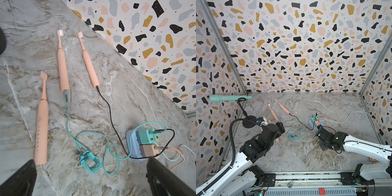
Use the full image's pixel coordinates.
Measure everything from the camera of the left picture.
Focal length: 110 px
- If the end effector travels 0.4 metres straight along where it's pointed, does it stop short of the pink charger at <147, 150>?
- no
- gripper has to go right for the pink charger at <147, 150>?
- yes
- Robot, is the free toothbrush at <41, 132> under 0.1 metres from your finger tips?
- no
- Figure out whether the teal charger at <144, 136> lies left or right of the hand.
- right
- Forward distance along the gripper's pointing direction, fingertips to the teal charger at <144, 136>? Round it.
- roughly 0.20 metres
